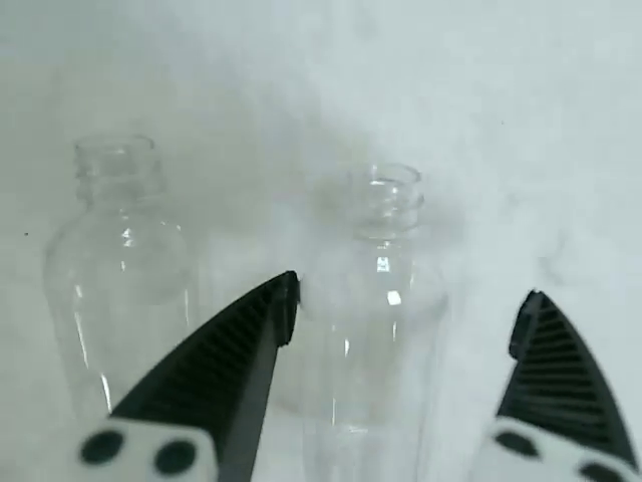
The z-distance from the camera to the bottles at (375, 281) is 0.144 m.
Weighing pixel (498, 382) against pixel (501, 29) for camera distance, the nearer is pixel (501, 29).
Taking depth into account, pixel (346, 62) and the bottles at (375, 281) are 0.066 m apart.
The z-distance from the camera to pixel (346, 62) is 0.117 m.
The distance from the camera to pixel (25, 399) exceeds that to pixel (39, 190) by 0.037 m.
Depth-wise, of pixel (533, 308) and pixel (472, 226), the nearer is pixel (533, 308).
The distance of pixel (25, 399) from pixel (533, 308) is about 0.182 m.
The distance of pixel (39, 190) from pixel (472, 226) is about 0.130 m.
